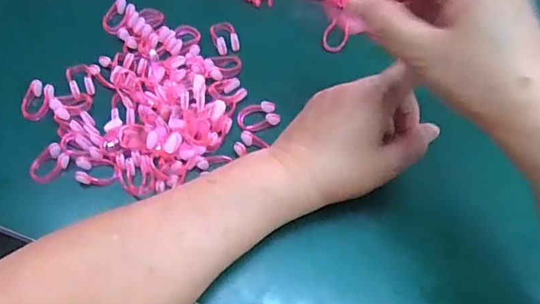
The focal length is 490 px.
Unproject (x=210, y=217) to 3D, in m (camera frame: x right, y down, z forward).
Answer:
(-0.041, 0.044, 0.327)

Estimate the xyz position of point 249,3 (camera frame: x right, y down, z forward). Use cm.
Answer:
(-2.4, -15.1, 50.7)

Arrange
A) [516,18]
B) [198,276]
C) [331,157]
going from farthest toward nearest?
[331,157], [198,276], [516,18]

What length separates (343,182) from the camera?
364 millimetres

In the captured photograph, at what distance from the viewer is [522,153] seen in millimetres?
287

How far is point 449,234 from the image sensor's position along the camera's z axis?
1.305 ft

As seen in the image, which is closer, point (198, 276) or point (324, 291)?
point (198, 276)

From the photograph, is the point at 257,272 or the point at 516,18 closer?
the point at 516,18

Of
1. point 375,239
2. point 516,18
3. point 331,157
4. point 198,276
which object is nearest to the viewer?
point 516,18

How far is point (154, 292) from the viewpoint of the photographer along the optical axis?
1.000 feet

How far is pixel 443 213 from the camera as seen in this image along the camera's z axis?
0.400 meters

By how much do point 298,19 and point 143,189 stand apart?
9.45 inches

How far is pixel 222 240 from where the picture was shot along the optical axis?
0.324 meters

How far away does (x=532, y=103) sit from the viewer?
27.9 centimetres

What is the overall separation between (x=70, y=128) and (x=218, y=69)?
0.142m

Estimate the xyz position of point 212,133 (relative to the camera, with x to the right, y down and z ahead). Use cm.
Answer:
(-4.9, -1.5, 40.8)

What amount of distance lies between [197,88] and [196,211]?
0.126 m

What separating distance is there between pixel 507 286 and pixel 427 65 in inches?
8.10

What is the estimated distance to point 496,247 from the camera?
404 mm

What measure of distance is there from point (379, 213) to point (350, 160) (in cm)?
6.4

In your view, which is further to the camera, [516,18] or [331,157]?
[331,157]

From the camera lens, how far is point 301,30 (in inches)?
19.75

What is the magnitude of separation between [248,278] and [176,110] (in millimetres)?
154
